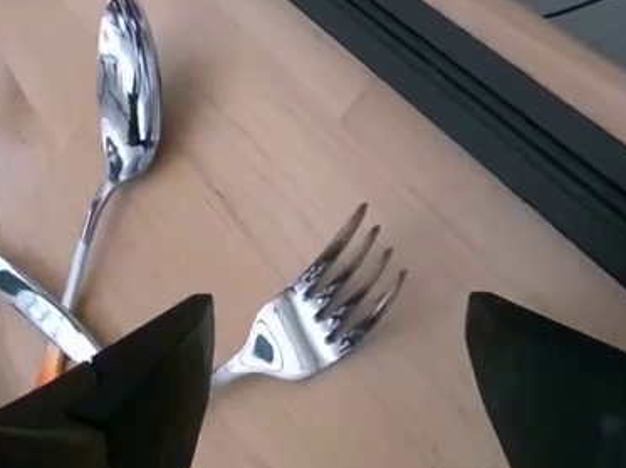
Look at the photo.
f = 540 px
Q: Of the two sideways gaps around the spoon @ (125, 59), is the gap to the left border the smaller one?
A: yes
Q: To keep the spoon @ (125, 59) from colliding with the fork @ (324, 311), which sideways direction in the image should it not be moved, left or right?
A: right
